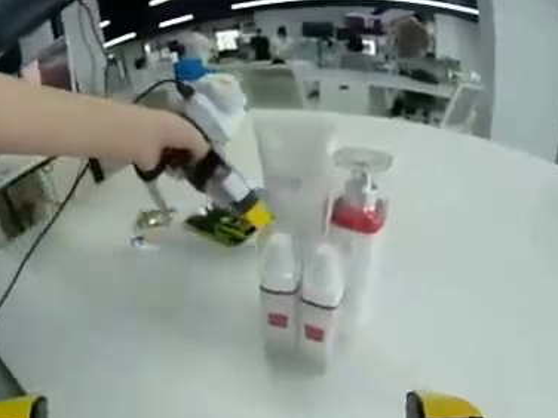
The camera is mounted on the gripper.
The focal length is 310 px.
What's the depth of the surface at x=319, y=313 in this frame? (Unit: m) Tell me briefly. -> The surface at x=319, y=313 is at a depth of 0.209 meters.
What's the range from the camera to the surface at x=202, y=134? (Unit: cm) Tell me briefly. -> The estimated depth of the surface at x=202, y=134 from the camera is 34.2 centimeters.
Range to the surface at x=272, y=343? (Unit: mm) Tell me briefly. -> The camera sees the surface at x=272, y=343 at a depth of 252 millimeters.
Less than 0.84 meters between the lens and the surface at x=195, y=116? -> yes
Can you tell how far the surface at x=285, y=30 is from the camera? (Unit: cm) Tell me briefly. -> The camera is separated from the surface at x=285, y=30 by 478.4 centimeters.
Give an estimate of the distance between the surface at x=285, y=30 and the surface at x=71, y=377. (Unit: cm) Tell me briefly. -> distance from the surface at x=285, y=30 to the surface at x=71, y=377 is roughly 560.7 centimeters
